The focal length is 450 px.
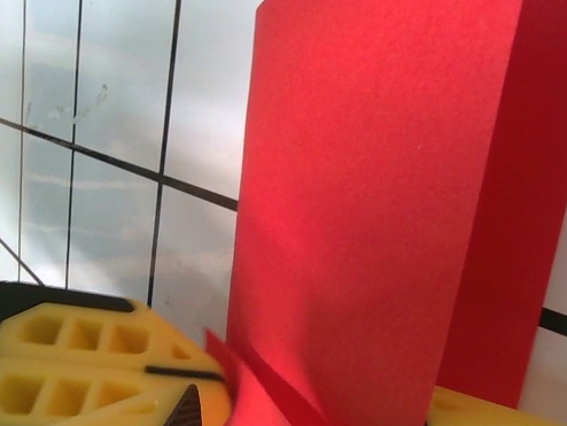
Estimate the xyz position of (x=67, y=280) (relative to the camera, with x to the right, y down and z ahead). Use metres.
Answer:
(-0.132, 0.042, 0.274)

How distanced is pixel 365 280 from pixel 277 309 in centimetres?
3.6

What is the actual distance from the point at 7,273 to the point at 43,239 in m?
0.103

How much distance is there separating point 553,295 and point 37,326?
131mm

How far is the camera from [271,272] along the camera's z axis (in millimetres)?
117

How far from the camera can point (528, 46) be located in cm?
8.9

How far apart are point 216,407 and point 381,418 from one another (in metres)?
0.060

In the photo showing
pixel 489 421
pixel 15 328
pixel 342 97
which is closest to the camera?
pixel 489 421

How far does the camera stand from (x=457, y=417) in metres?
0.070

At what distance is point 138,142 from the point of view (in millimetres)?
204

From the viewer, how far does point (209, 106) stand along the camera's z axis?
165 mm

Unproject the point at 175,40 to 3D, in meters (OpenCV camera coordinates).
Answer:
(-0.042, -0.067, 0.181)

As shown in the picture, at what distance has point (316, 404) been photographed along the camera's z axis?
95 millimetres

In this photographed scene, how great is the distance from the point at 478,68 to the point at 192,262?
133mm

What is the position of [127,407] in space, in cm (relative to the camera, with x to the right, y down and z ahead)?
(-2.7, 3.4, 7.7)

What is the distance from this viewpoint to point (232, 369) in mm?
133

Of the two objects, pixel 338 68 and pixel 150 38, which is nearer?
pixel 338 68

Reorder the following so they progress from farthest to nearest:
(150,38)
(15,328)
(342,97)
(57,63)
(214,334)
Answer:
1. (57,63)
2. (150,38)
3. (214,334)
4. (15,328)
5. (342,97)

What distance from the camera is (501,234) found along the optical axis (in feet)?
0.304

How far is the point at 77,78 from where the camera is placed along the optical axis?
25.3cm

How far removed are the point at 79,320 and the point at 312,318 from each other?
0.074 m

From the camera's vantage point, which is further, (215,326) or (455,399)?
(215,326)

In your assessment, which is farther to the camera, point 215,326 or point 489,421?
point 215,326
